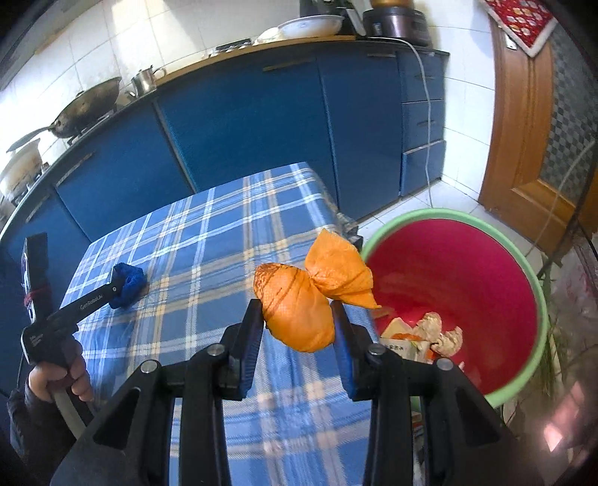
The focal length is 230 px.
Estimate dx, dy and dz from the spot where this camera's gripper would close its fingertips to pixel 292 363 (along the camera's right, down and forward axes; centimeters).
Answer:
(-0.4, 5.1, 2.9)

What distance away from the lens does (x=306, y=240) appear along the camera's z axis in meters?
0.25

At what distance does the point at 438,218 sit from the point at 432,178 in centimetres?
110.6

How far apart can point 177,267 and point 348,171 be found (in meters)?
0.74

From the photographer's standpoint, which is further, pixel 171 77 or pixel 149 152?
pixel 149 152

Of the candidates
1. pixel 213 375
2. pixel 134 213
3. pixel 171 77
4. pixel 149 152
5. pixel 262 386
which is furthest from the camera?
pixel 134 213

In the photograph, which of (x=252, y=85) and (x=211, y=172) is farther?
(x=211, y=172)

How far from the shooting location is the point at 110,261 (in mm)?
327

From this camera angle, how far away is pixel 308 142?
68.2 cm

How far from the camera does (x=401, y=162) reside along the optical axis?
37.02 inches

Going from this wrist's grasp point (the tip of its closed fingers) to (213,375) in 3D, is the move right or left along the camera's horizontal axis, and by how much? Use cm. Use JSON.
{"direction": "left", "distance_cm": 2.8}

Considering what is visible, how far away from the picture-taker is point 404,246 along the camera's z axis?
0.29m

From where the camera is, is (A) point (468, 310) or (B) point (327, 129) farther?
(B) point (327, 129)

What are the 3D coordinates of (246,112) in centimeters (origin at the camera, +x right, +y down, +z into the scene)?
(-13.7, -36.6, 53.6)

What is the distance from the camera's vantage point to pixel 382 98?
0.69 metres

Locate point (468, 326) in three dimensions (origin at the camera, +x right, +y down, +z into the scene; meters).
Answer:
(0.305, 0.140, 0.304)

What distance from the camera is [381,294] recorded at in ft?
1.10

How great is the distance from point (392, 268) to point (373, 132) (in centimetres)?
68.4

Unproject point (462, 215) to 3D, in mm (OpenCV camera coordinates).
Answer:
(221, -42, 246)

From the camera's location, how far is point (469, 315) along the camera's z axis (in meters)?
0.30

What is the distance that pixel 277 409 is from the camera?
13.3 centimetres

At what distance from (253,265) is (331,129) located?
63.2 centimetres

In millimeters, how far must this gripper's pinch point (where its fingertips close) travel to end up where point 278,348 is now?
61

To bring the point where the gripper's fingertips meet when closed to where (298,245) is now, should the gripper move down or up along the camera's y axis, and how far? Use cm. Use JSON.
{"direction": "up", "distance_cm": 3.8}

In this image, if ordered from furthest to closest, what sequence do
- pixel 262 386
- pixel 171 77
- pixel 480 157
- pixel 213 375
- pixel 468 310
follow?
pixel 480 157 > pixel 171 77 > pixel 468 310 > pixel 262 386 > pixel 213 375

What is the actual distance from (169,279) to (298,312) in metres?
0.22

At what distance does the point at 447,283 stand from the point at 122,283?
479mm
